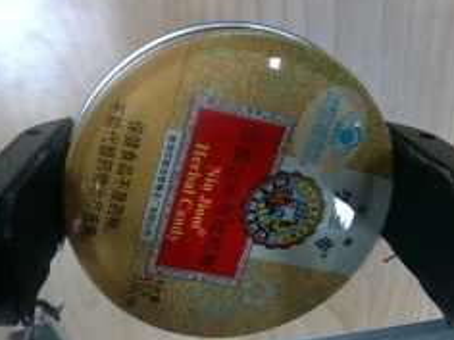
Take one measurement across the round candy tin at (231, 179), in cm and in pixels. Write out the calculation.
Physical size ≈ 6.7 cm
Edges: (66, 179), (391, 179)
Size in pixels = 391 − 66 = 325 px
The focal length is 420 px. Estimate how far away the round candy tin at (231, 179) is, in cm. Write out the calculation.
Depth = focal length × physical size ÷ size in pixels = 420 × 6.7 ÷ 325 = 8.7 cm
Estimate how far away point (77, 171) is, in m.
0.08
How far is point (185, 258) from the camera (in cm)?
8.6
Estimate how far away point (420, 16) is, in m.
0.16
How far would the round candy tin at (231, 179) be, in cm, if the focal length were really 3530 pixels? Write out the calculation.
Depth = focal length × physical size ÷ size in pixels = 3530 × 6.7 ÷ 325 = 72.8 cm
